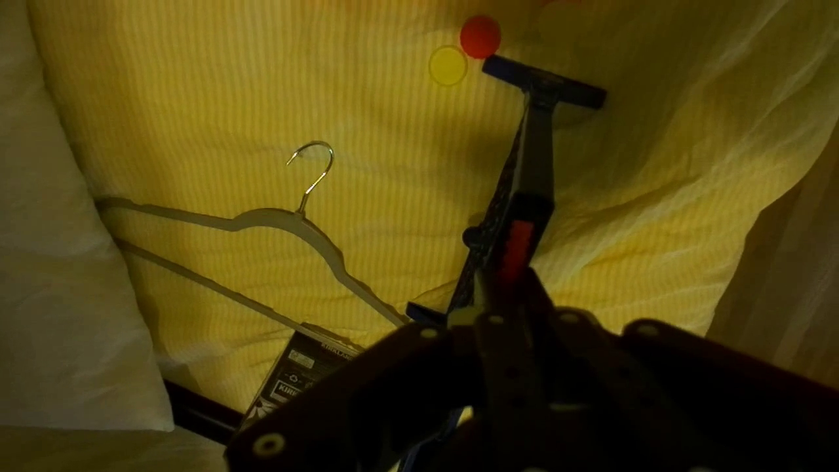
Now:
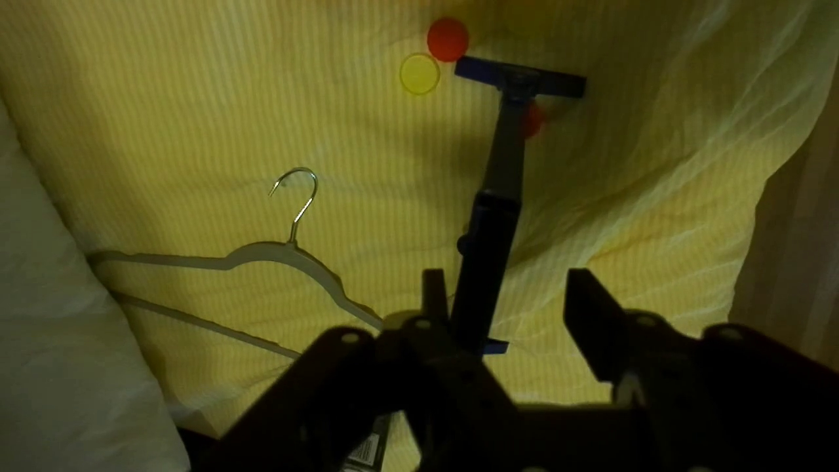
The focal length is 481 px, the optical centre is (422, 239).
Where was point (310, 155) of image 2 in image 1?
[331, 129]
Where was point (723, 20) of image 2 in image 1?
[743, 55]
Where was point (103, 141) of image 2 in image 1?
[128, 90]
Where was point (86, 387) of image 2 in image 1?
[82, 328]
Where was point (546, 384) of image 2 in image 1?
hidden
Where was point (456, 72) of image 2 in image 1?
[483, 69]
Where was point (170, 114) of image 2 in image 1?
[199, 72]
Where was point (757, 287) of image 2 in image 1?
[733, 313]
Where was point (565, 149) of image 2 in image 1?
[577, 157]
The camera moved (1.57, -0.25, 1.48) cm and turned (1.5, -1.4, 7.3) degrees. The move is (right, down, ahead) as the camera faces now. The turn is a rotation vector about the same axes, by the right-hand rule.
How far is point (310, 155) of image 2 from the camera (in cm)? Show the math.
Match in image 1: (331, 129)
Lens distortion: small
With the camera's turn undone = (331, 129) rotated by (-1.5, 1.4, -7.3) degrees = (331, 154)
Disparity in x = 331 - 310 = 21 px
Pixels from centre = 331 - 422 = -91 px
Depth = (focal length · move right - pixels from centre · move ahead) / disparity = (481 · 1.57 - (-91) · 1.48) / 21 = (755.17 - (-134.68)) / 21 = 889.85 / 21 = 42.4 cm
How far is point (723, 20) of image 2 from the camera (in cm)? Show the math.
Match in image 1: (743, 55)
Lens distortion: small
With the camera's turn undone = (743, 55) rotated by (-1.5, 1.4, -7.3) degrees = (731, 26)
Disparity in x = 731 - 723 = 8 px, too small to triangulate
Depth by eye ≈ 32.0 cm
